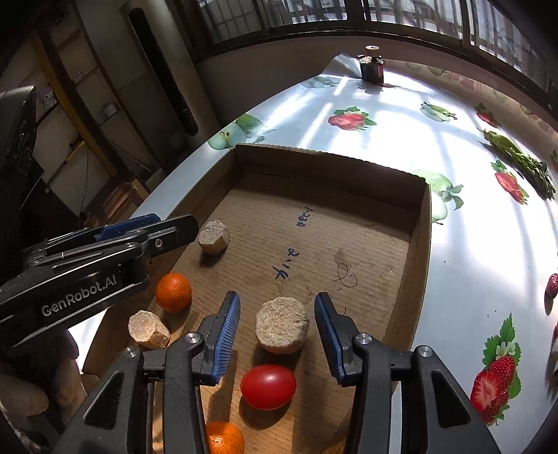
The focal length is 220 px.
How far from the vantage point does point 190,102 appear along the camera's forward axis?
4.382 ft

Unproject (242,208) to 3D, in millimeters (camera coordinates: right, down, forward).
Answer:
(-33, -33, 209)

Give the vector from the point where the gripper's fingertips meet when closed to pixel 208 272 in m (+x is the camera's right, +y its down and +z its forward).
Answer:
(-0.059, -0.009, 0.047)

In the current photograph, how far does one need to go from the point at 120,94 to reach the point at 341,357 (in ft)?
6.405

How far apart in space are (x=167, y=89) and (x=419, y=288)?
1.848 meters

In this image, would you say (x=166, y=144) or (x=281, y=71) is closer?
(x=281, y=71)

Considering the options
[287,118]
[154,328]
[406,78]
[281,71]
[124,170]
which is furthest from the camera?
[124,170]

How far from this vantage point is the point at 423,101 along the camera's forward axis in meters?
0.281

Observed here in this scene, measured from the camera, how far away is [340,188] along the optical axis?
0.188 metres

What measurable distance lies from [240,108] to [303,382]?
73.27 inches

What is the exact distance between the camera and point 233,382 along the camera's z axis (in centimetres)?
12.2

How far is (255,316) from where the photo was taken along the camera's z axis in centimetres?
14.7

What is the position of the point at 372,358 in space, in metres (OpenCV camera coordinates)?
(0.035, 0.042, 0.062)

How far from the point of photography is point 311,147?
0.246 meters

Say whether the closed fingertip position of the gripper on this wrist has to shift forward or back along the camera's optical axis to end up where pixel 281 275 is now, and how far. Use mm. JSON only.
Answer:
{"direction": "forward", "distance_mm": 30}

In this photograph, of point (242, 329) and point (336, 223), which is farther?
point (336, 223)

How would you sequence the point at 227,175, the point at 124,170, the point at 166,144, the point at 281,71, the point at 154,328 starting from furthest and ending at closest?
the point at 166,144, the point at 124,170, the point at 281,71, the point at 227,175, the point at 154,328

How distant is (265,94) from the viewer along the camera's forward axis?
4.211ft

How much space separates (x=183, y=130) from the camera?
1.574 meters

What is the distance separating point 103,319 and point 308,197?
222 mm

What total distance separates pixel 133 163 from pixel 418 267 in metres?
1.999

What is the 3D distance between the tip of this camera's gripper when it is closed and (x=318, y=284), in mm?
36

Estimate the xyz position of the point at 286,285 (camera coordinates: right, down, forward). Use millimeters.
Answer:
(8, 33, 154)

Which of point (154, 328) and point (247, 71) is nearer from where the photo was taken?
point (154, 328)

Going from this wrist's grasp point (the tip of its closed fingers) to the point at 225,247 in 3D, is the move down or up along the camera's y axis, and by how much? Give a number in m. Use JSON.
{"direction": "up", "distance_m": 0.031}

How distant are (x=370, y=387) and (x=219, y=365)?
5.4 centimetres

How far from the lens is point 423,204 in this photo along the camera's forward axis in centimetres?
13.7
